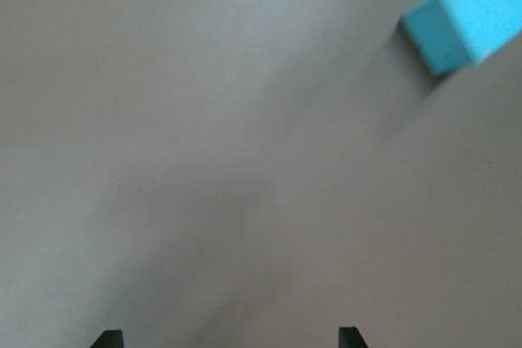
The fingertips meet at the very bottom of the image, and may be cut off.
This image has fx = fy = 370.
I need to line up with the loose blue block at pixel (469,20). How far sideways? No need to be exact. right by 0.17 m
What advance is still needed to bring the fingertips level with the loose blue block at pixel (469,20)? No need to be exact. ~0.12 m
